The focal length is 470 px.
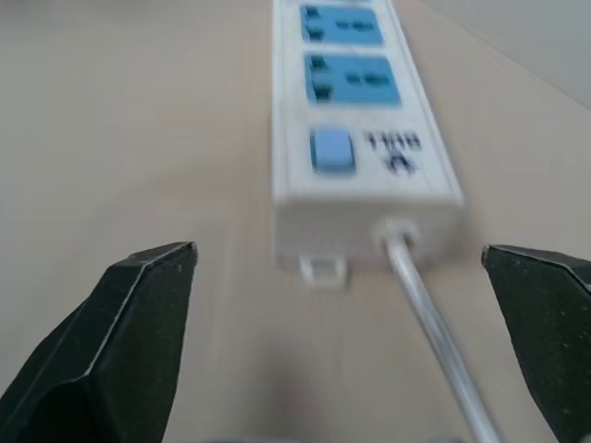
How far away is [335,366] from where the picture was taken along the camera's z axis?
5.44 inches

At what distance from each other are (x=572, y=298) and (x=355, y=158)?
0.284 ft

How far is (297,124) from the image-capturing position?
15.8cm

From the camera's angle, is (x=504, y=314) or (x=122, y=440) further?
(x=504, y=314)

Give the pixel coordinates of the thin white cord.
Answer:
[435,337]

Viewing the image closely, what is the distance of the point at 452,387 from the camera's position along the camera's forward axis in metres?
0.13

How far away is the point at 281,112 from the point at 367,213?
1.88 inches

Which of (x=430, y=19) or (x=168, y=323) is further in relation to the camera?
(x=430, y=19)

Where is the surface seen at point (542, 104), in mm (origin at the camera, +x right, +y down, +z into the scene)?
(137, -65, 254)

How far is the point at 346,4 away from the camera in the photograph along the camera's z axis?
8.74 inches

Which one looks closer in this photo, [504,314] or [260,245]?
[504,314]

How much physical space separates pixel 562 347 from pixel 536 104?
21.7 cm

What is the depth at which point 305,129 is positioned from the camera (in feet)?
0.51

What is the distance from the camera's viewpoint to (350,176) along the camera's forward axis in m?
0.14

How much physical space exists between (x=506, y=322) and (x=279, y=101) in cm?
10.7

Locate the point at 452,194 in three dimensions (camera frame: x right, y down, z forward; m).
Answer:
(0.048, -0.008, 0.144)

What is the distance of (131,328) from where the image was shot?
6.8 cm

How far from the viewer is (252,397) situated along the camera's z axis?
13.0 cm
